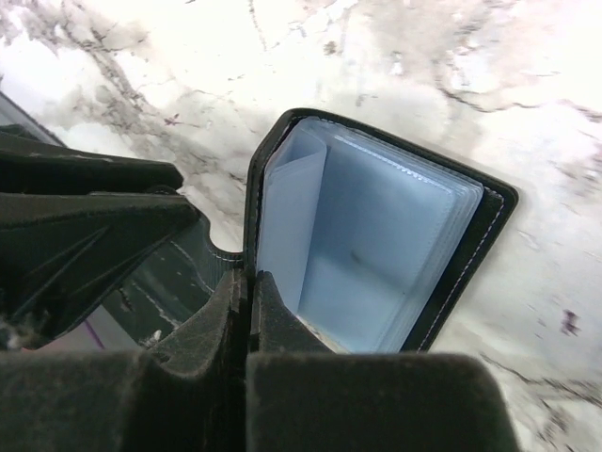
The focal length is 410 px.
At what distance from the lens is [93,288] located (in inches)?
6.43

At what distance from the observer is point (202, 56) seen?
0.214 m

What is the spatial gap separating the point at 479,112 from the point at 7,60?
0.406m

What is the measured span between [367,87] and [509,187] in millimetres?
66

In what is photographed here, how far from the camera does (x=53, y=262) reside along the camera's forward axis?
14.6 cm

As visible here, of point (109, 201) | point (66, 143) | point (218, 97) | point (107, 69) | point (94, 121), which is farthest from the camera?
point (66, 143)

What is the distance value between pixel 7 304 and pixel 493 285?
7.17 inches

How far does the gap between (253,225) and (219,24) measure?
0.397 feet

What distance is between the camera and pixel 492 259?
0.524 ft

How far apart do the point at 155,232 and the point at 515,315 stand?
145mm

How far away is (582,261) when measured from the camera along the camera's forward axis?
14.3 centimetres

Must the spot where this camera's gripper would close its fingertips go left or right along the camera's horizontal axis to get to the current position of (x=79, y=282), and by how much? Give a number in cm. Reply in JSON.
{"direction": "left", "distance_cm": 7.3}

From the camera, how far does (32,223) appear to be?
127 millimetres

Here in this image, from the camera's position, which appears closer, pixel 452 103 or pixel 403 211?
pixel 452 103

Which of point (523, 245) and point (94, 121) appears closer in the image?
point (523, 245)

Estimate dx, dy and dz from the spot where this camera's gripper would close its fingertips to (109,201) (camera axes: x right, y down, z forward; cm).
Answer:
(-5.5, -2.9, 0.2)

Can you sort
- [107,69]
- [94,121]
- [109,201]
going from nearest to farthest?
[109,201] → [107,69] → [94,121]

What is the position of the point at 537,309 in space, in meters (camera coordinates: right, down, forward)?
(0.086, 0.031, 0.155)

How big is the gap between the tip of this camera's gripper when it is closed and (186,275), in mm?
146

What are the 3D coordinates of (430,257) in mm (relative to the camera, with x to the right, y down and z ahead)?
(53, 13, 174)

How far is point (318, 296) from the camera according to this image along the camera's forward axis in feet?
0.674

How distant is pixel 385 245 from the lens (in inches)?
7.17

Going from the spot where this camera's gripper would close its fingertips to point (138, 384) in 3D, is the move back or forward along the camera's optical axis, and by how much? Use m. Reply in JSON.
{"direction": "back", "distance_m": 0.115}

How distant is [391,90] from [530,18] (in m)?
0.049

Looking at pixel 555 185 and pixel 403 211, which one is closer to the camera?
pixel 555 185

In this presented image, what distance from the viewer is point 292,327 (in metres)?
0.092

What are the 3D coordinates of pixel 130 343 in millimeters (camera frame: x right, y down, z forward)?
(-155, 106, 356)
